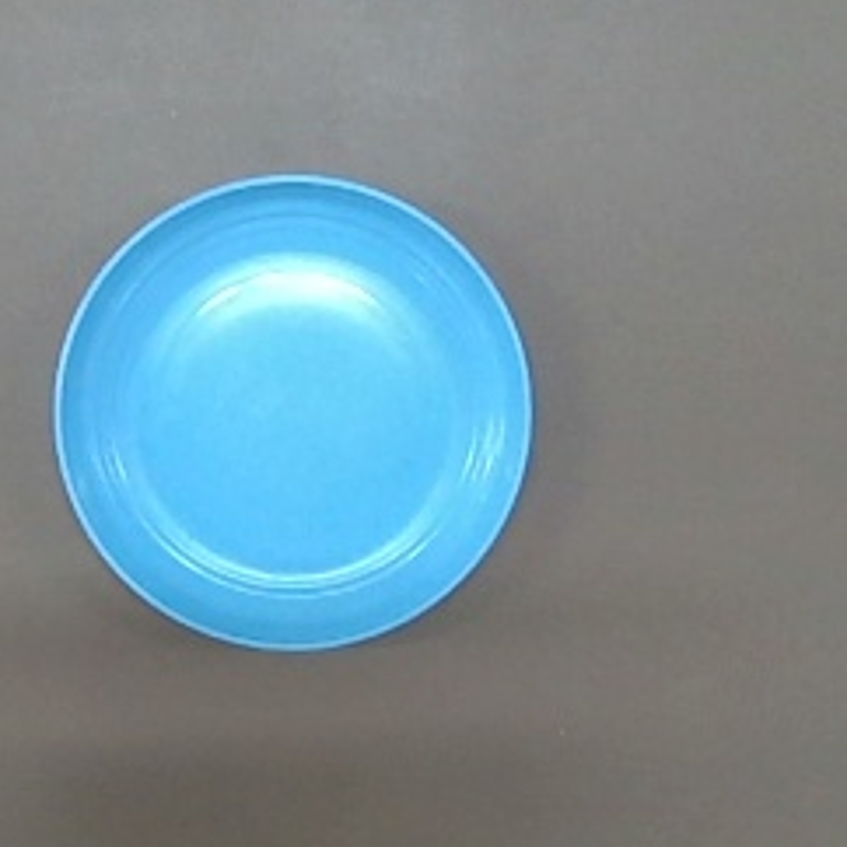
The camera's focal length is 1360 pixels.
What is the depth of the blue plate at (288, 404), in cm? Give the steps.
Real size ≈ 19.7 cm
Edges: (294, 176), (294, 649)
Apparent size = 649 - 176 = 473 px
Distance = focal length · real size / apparent size = 1360 · 19.7 / 473 = 56.6 cm
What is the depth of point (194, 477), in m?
0.58
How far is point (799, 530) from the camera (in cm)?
59.2
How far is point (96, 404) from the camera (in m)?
0.57
